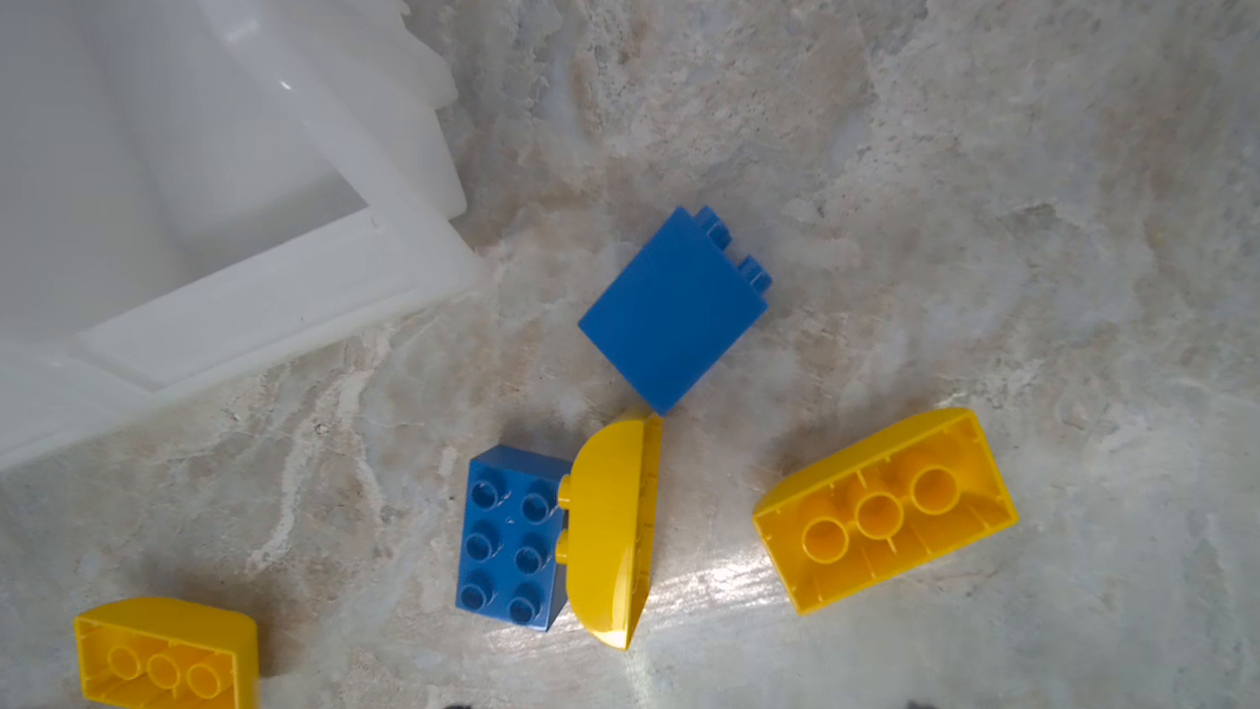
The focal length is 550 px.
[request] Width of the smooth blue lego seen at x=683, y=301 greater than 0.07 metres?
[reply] no
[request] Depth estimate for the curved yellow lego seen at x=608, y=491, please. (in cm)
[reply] about 15.1 centimetres
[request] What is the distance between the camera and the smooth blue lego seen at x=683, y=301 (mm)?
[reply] about 137 millimetres
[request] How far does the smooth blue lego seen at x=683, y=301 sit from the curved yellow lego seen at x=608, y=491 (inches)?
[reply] about 2.1 inches
